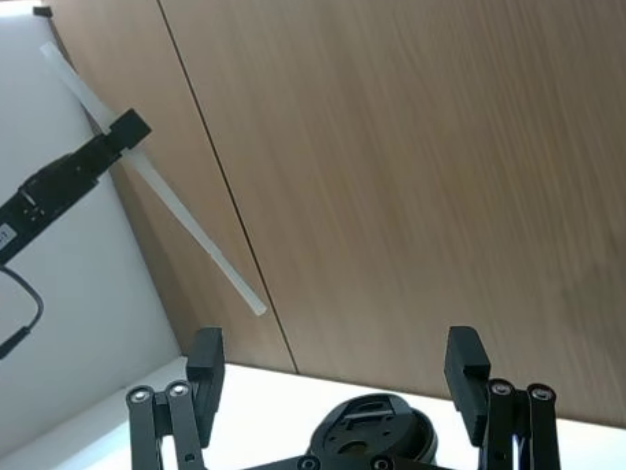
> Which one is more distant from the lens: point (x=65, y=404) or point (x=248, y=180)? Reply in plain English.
The farther one is point (x=65, y=404).
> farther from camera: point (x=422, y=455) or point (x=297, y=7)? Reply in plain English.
Point (x=297, y=7) is more distant.
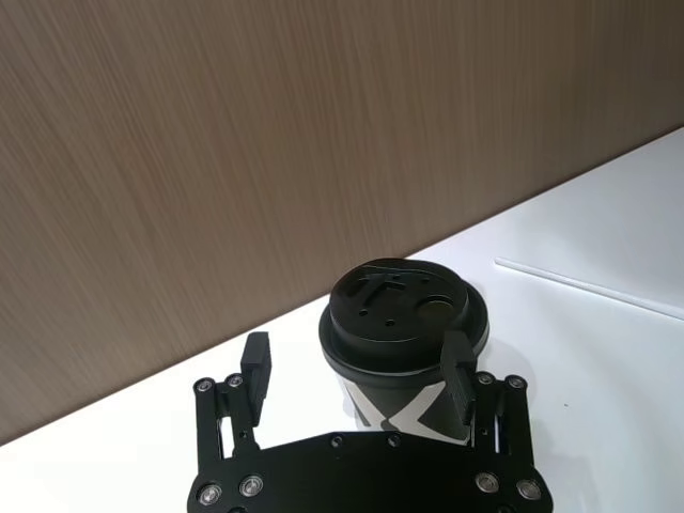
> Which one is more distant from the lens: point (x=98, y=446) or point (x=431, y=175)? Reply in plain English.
The farther one is point (x=431, y=175).
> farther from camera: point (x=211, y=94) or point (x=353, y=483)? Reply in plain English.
Point (x=211, y=94) is more distant.
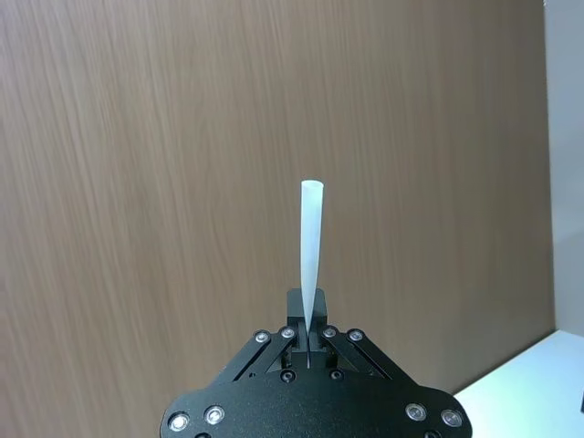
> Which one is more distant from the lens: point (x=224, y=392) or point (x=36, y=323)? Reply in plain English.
The farther one is point (x=36, y=323).
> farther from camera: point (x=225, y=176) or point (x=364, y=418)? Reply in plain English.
Point (x=225, y=176) is more distant.
